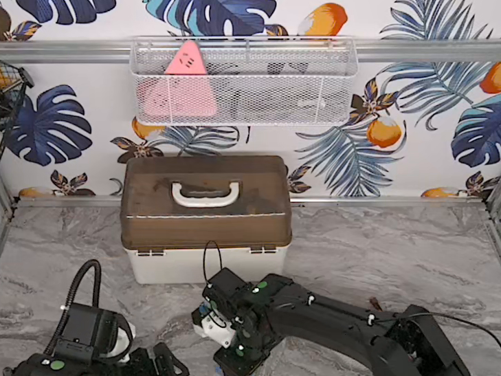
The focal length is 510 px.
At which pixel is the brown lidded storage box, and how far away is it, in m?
(172, 230), 0.972 m
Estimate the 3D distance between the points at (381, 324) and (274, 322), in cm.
15.1
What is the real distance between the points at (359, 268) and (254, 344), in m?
0.414
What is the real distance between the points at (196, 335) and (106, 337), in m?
0.253
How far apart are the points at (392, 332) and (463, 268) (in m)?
0.630
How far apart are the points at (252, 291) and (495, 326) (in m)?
0.585
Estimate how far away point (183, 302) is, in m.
1.059
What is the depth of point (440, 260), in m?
1.135
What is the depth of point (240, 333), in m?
0.813
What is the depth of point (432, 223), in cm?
120.2
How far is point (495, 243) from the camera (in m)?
1.183
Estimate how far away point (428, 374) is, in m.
0.578
